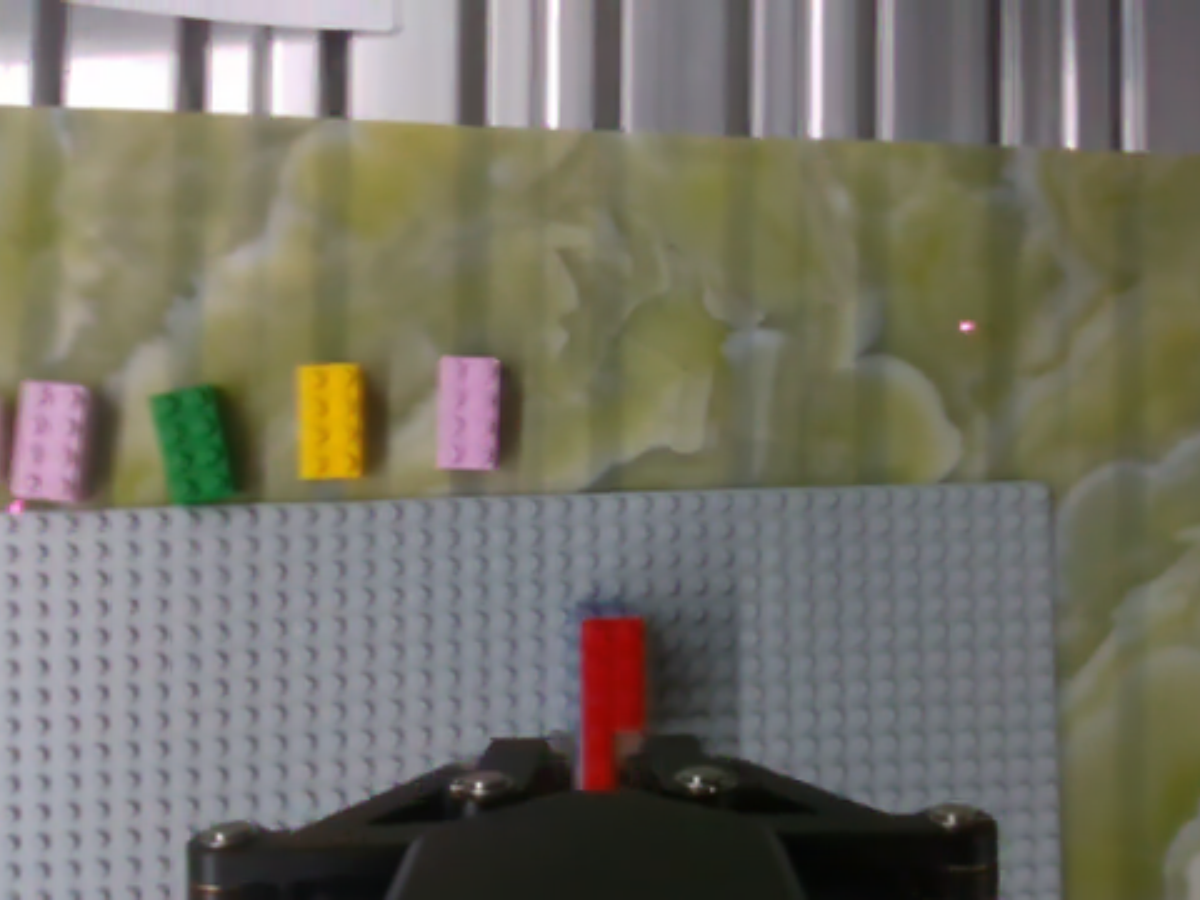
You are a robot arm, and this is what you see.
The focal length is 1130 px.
Query: In the real world, how long is the green brick located at [198, 443]?
Result: Estimated 3.2 centimetres.
Query: How far does the red brick located at [611, 696] sit from the pink brick located at [466, 411]?
Result: Just about 8.9 centimetres.
Query: Edge to edge, how wide is the green brick located at [198, 443]?
Result: It's about 1.9 centimetres across.
Query: How far apart are the yellow brick located at [331, 418] and the green brick located at [198, 443] in real space, point to point?
Result: That's roughly 3.6 centimetres.
